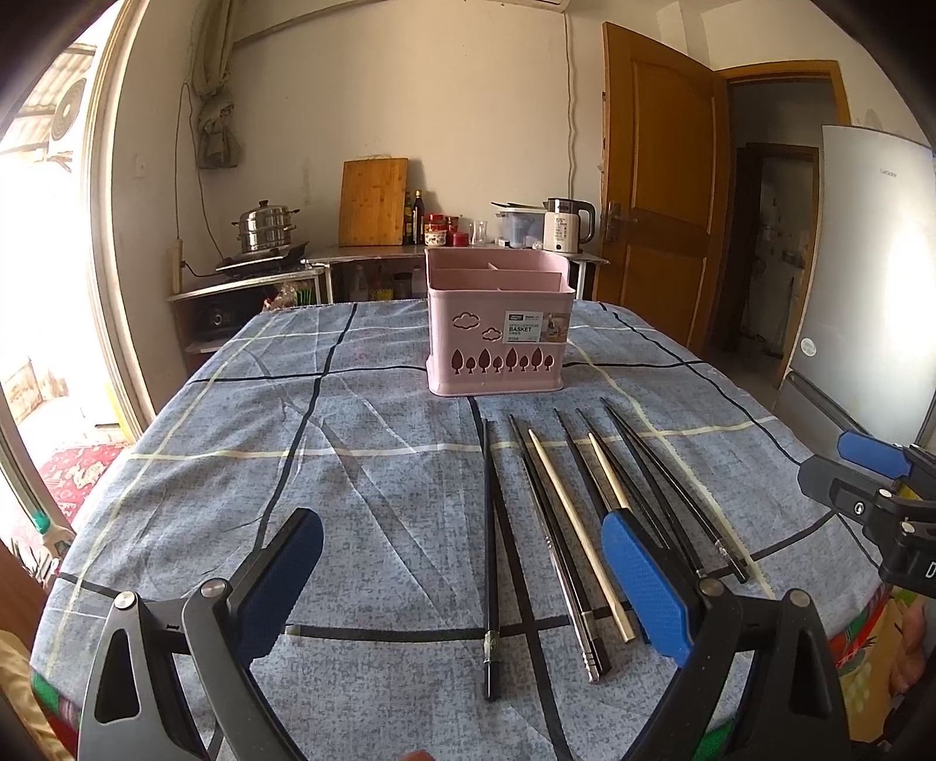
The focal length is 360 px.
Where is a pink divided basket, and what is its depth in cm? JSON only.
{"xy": [498, 305], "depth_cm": 32.9}
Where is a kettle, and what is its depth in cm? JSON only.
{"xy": [560, 233], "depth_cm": 124.3}
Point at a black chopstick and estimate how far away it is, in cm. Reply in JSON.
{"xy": [739, 566], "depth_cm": 17.5}
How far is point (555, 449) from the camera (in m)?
0.295
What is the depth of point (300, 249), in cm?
134.5
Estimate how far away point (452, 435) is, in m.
0.304
